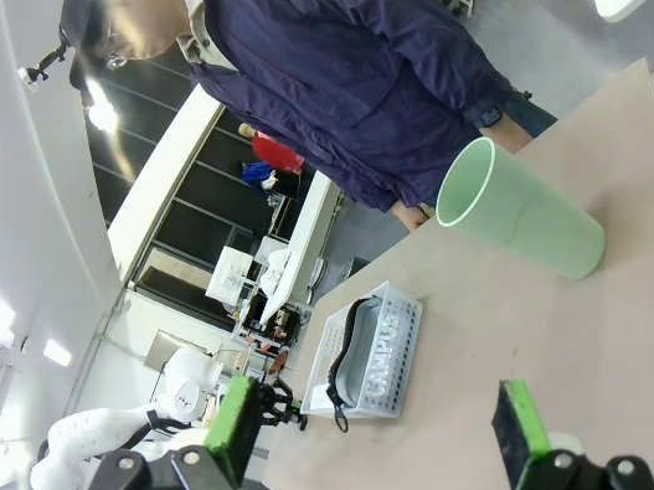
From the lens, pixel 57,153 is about 301 cm away.
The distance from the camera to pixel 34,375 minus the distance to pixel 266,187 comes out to -238 cm.
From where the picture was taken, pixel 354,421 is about 78 cm away.
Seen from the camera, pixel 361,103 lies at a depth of 73 cm.
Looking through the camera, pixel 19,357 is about 306 cm away.
